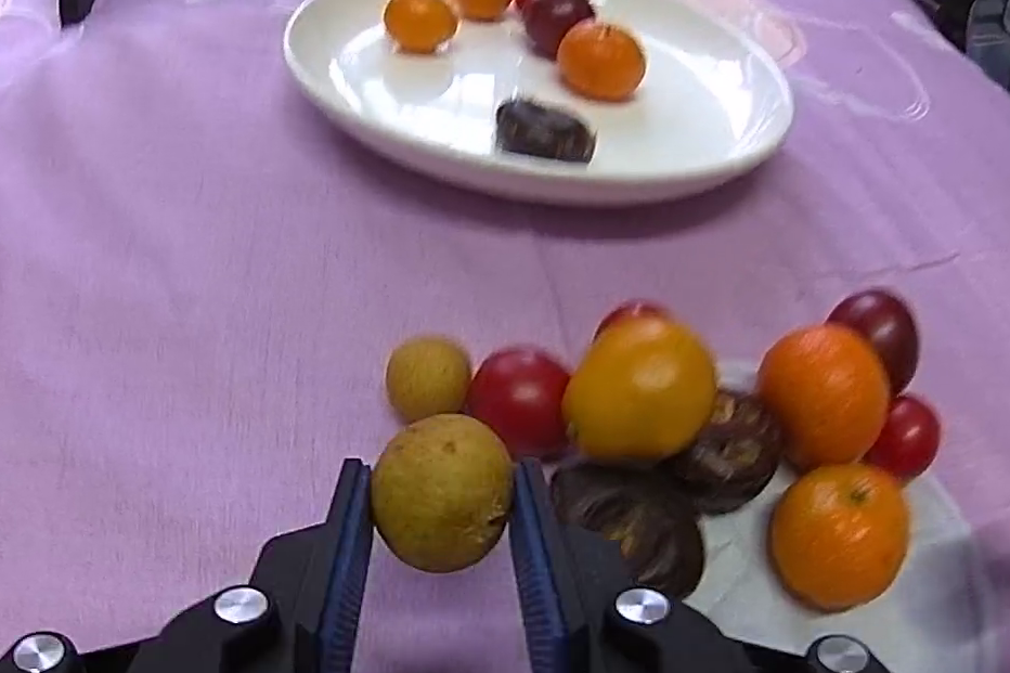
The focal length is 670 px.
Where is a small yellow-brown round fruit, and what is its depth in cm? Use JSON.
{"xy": [444, 476], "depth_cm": 10.7}
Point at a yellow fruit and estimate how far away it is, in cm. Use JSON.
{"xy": [643, 388], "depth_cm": 15.6}
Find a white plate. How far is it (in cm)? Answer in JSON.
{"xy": [709, 114], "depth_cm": 31.7}
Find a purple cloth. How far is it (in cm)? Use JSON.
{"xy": [65, 334], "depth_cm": 21.0}
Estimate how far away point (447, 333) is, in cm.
22.1
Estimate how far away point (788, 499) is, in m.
0.165
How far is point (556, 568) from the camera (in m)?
0.086
